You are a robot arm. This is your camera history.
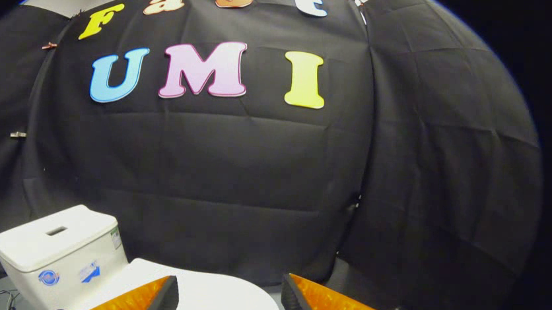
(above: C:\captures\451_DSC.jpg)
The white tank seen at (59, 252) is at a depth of 23 centimeters.
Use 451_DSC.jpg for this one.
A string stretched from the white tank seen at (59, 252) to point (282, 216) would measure 85 centimeters.
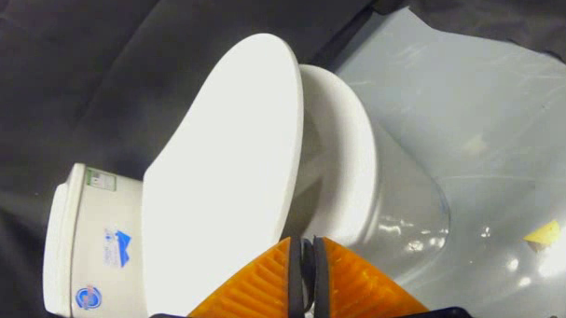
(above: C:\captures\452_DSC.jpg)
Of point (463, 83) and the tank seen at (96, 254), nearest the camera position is the tank seen at (96, 254).
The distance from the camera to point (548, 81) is 54 centimeters.
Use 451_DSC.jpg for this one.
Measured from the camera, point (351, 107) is 91 centimeters away.
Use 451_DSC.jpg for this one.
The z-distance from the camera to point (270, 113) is 87 centimeters.
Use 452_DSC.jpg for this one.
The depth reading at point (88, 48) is 63 centimeters.
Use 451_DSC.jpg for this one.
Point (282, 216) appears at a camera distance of 90 centimeters.
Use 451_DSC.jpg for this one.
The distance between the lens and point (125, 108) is 78 centimeters.
